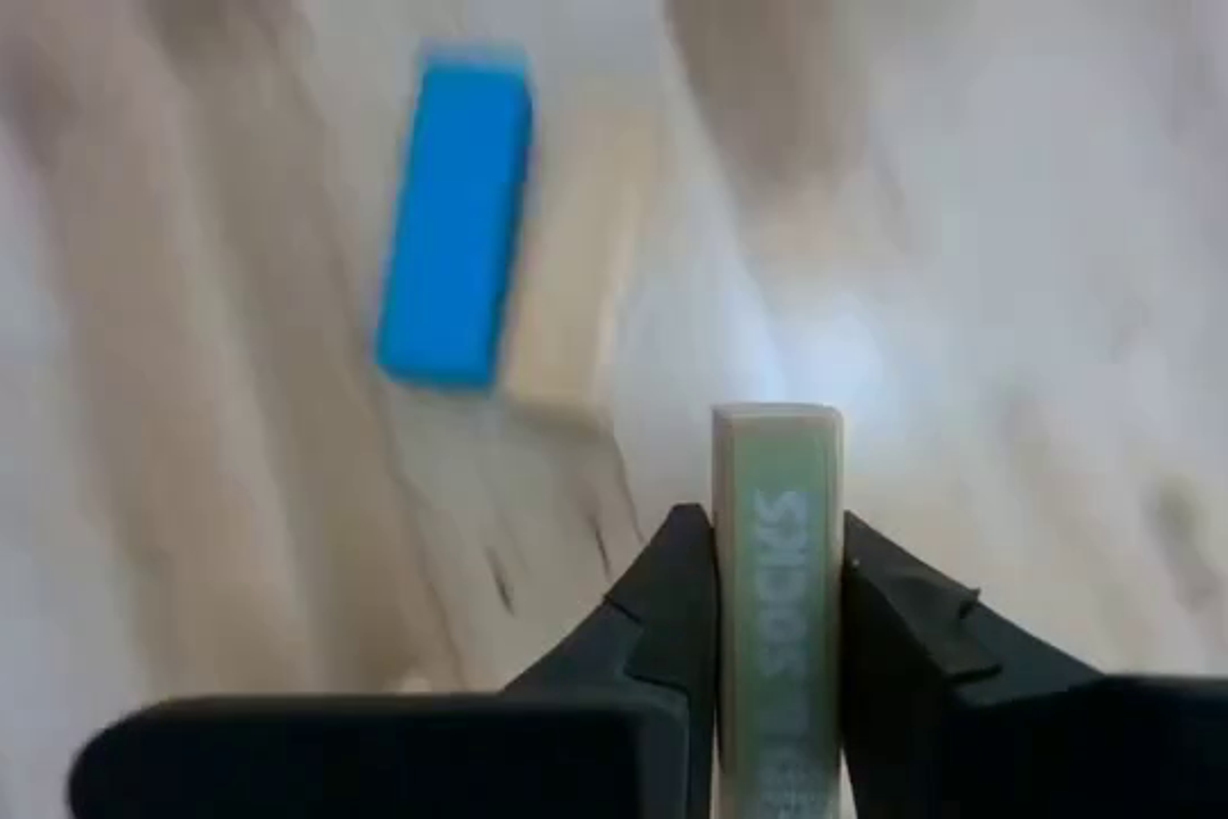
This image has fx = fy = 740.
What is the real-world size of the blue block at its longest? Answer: 83 mm
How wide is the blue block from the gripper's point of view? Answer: 30 mm
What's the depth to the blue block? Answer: 184 mm
